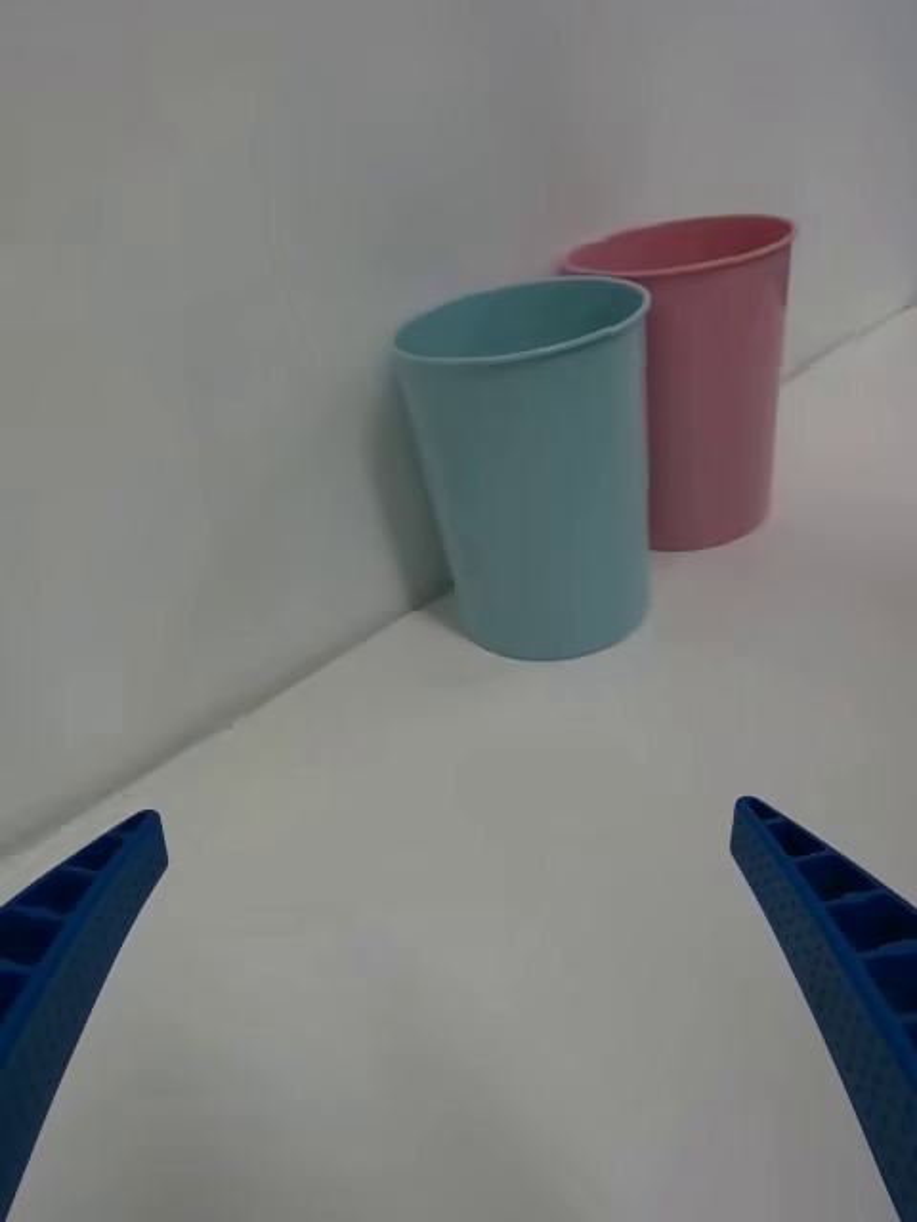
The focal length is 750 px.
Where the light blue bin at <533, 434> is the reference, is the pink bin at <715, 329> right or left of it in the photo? Right
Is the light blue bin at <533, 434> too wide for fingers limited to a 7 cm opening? Yes
